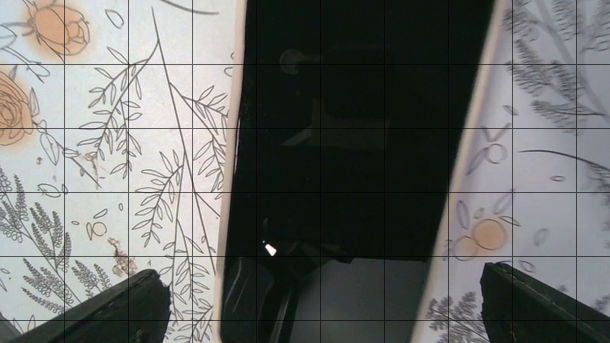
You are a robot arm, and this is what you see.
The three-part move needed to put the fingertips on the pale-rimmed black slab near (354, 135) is 0.9cm right, 3.3cm up and 3.7cm forward.
